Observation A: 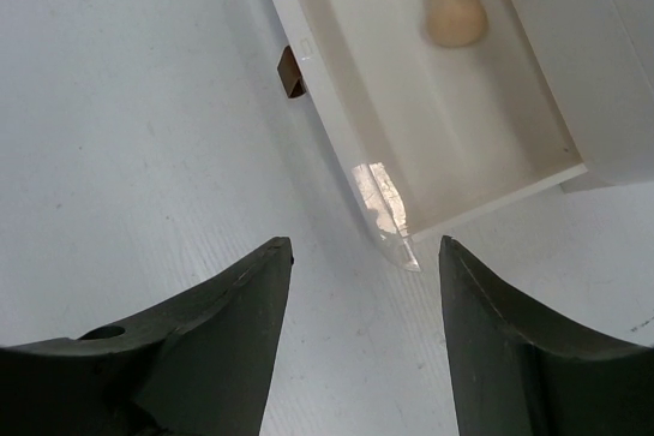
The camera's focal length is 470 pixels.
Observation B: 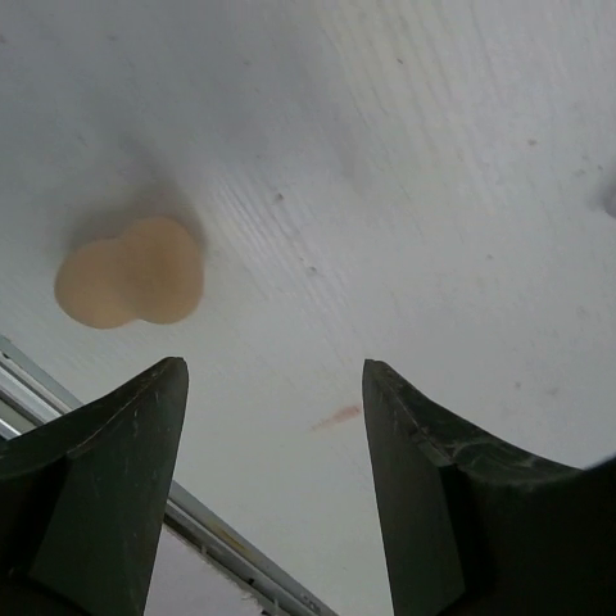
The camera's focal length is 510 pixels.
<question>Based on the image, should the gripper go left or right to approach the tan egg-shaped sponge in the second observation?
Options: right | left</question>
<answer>left</answer>
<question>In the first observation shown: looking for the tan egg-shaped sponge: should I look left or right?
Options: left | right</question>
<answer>right</answer>
